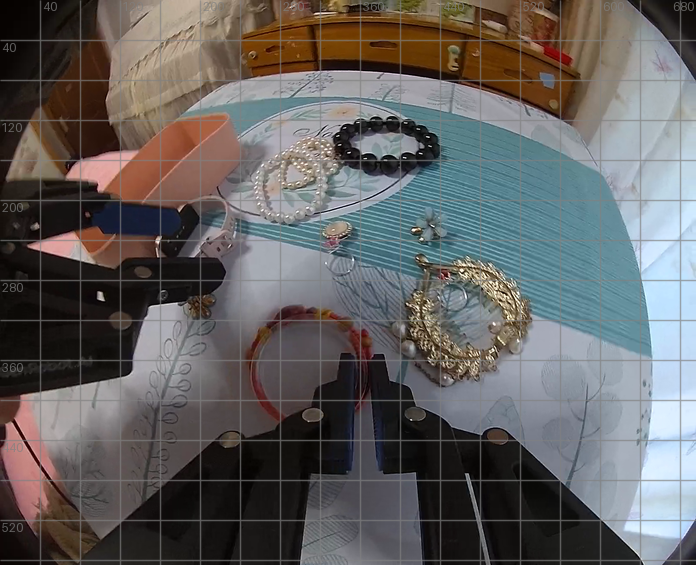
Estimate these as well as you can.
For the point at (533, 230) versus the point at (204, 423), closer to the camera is the point at (204, 423).
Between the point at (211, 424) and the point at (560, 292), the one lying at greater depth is the point at (560, 292).
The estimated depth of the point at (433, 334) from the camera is thirteen centimetres.
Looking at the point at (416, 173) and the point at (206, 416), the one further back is the point at (416, 173).
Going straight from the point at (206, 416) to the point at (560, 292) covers twenty-three centimetres.
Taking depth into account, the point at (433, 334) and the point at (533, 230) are twelve centimetres apart.
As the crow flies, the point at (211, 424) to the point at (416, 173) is twenty-two centimetres.
